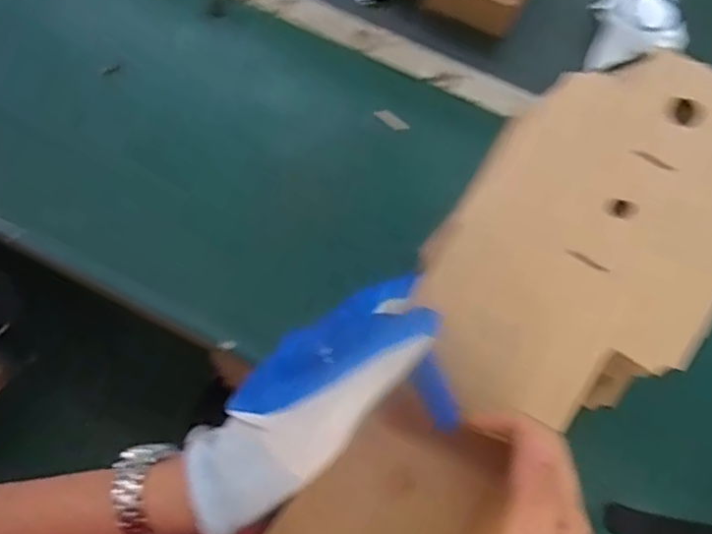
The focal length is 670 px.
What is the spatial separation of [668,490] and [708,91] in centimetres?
33.5

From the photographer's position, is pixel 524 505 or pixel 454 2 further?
pixel 454 2

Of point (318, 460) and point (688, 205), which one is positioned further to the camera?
point (688, 205)

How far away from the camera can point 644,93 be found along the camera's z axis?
1.842 ft

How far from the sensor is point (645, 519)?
545 millimetres

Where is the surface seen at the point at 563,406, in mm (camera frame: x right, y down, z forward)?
(145, 99, 464)

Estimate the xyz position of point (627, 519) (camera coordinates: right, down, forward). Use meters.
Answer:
(0.227, 0.212, 0.547)

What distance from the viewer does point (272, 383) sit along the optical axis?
1.030 ft

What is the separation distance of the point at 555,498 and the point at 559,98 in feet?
1.183

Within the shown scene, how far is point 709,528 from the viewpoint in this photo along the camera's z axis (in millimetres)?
539

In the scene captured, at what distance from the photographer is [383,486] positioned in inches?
14.10

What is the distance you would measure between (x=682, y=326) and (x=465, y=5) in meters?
0.424

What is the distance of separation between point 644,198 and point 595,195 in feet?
0.125

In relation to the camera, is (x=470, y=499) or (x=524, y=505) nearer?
(x=524, y=505)

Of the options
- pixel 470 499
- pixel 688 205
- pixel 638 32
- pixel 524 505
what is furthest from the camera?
pixel 638 32

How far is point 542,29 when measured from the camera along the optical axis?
117.5 cm

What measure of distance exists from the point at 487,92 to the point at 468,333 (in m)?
0.323

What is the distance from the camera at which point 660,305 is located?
0.498 meters

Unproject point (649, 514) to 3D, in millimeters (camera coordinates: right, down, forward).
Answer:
(243, 207, 544)

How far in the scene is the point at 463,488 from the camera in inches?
14.01

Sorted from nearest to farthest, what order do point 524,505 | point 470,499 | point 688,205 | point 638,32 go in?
1. point 524,505
2. point 470,499
3. point 688,205
4. point 638,32

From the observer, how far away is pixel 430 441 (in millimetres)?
361

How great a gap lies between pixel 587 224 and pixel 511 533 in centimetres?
29.1
